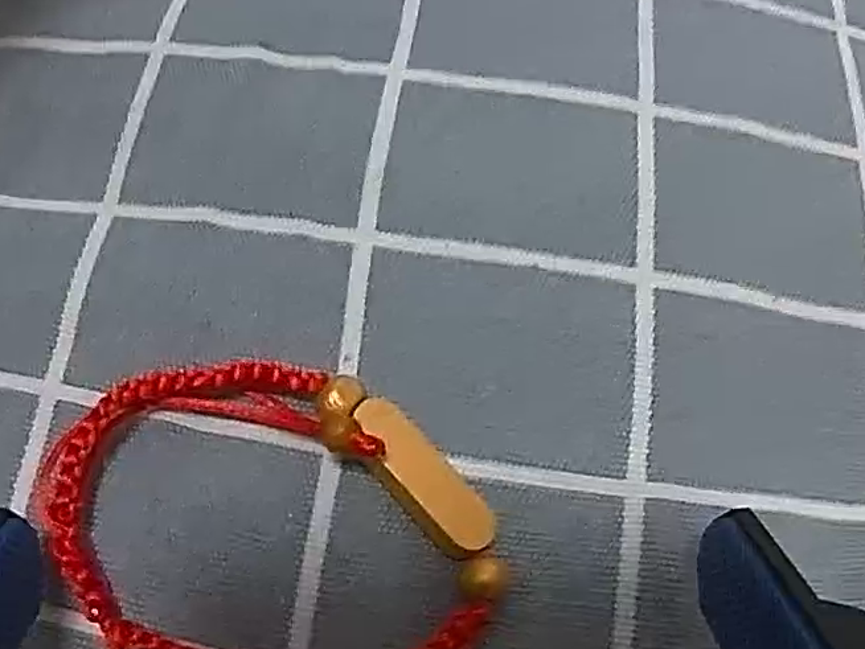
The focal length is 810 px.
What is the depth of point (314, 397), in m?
0.129
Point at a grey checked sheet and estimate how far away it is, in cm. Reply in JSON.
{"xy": [757, 81], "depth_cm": 15.5}
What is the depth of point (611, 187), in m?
0.145
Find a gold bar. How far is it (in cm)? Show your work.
Position in the image: (411, 469)
Edge pixels: (357, 409), (484, 549)
Apparent span = sqrt((484 - 357)^2 + (549 - 409)^2) = 189 px
True span: about 2.9 cm
Depth = focal length * true span / apparent span = 810 * 2.9 / 189 = 12.4 cm
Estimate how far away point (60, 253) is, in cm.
14.1
